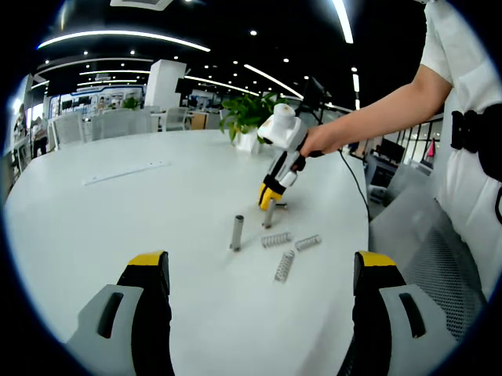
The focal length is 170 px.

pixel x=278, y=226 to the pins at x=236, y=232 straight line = 11.3 cm.
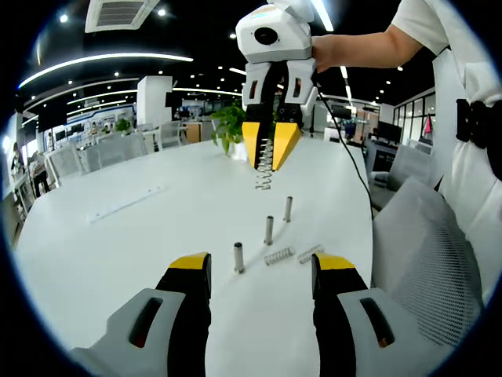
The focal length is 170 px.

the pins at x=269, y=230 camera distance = 27.5 cm.
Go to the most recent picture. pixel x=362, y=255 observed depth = 25.3 cm.
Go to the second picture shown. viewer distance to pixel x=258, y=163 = 17.1 cm.
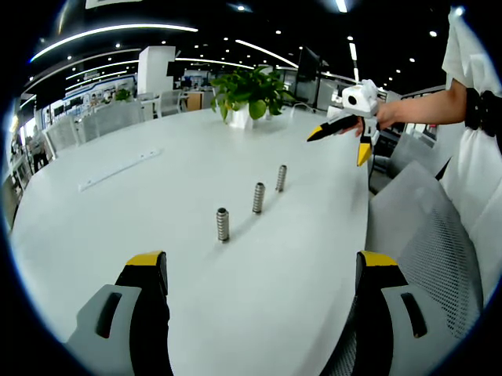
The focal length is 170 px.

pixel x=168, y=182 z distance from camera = 33.3 cm.
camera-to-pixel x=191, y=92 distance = 392.5 cm.
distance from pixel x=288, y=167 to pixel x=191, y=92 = 472.3 cm.
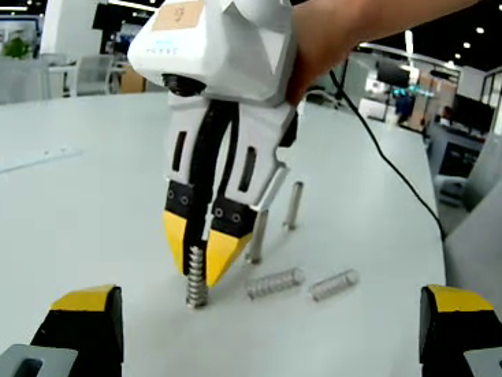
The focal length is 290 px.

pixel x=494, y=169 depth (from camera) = 123.2 cm.
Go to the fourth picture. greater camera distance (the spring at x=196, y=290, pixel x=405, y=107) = Pixel x=405, y=107.
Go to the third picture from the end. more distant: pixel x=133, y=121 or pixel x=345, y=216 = Pixel x=133, y=121.
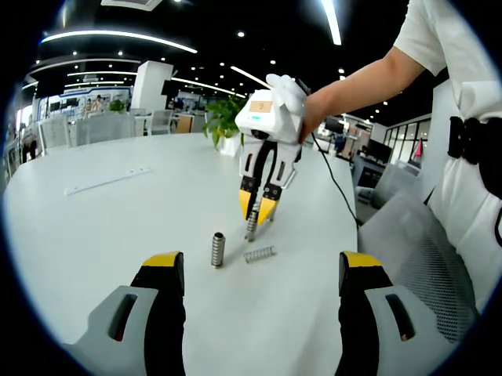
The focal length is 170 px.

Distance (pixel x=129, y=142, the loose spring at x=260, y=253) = 87.0 cm.
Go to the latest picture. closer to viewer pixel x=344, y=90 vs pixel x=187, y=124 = Pixel x=344, y=90.
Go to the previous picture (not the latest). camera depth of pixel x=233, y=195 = 16.9 cm.
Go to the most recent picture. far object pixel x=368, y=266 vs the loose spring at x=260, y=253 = The loose spring at x=260, y=253.
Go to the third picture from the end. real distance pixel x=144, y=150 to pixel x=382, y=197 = 71.2 cm.
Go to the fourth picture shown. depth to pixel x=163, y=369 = 15.4 cm.
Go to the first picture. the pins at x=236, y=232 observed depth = 21.3 cm.
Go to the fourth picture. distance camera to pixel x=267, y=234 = 32.7 cm.
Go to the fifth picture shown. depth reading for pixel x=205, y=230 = 27.5 cm.
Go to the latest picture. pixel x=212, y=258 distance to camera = 20.1 cm.
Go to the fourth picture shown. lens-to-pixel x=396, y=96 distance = 437.0 cm.
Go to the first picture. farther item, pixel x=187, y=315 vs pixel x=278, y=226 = Pixel x=278, y=226.
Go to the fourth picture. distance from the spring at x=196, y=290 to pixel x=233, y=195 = 8.2 cm.
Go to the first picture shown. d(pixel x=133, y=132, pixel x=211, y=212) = 93.5 cm.
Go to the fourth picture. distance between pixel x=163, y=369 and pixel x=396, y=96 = 520.7 cm.
